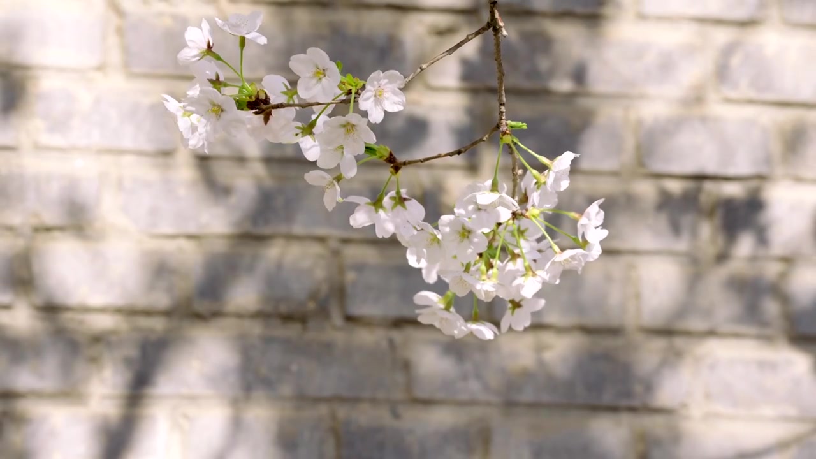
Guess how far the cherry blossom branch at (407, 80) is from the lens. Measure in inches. 22.6 inches
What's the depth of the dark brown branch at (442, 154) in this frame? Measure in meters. 0.617 meters
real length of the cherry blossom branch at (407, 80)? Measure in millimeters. 151 millimeters
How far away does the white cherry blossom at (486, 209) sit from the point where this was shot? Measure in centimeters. 61.0 centimeters
